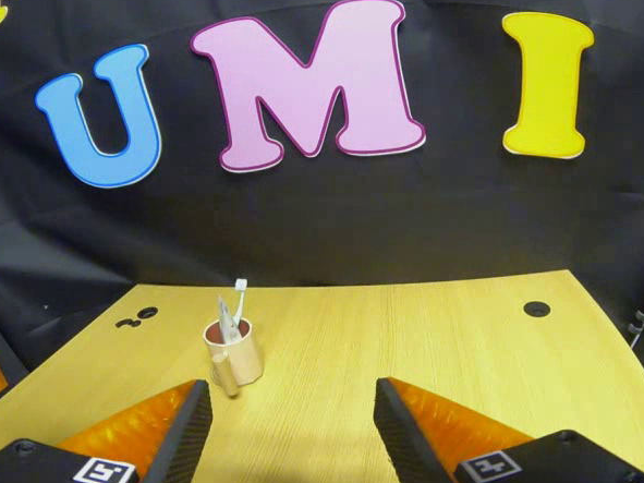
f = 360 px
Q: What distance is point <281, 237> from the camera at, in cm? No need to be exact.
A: ~69 cm.
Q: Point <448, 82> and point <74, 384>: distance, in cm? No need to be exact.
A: ~90 cm.
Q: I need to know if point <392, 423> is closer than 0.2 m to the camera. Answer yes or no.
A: Yes.
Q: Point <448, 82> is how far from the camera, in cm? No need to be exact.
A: ~50 cm.
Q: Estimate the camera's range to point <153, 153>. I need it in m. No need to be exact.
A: ~0.61 m.
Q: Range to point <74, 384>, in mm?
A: ~489 mm.
